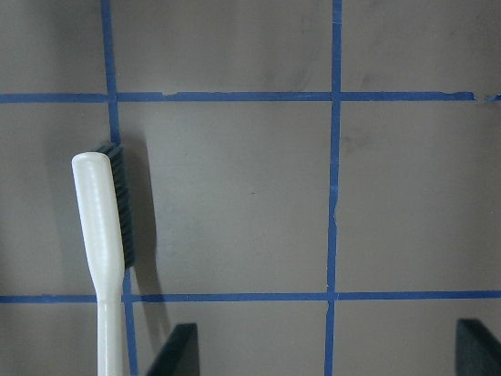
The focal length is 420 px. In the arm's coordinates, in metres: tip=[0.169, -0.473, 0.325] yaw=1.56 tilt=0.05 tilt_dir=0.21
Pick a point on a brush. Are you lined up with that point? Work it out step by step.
Brush: pixel (102, 191)
Spot straight below the gripper: (301, 187)
Error right in the picture ≈ -0.202 m
Error up in the picture ≈ 0.009 m
Picture right, in the arm's axes = (cos(yaw), sin(yaw)) = (cos(1.56), sin(1.56)) = (0.011, 1.000)
Picture up, in the arm's axes = (-sin(yaw), cos(yaw)) = (-1.000, 0.011)
Move = error right × picture right + error up × picture up = -0.202 × (0.011, 1.000) + 0.009 × (-1.000, 0.011) = (-0.011, -0.202) m
Goal = tip + move = (0.169, -0.473) + (-0.011, -0.202) = (0.158, -0.675) m
Distance to move = √((-0.011)² + (-0.202)²) = 0.202 m
Lined up (within 0.02 m)? 0.202 ≥ 0.02, so no
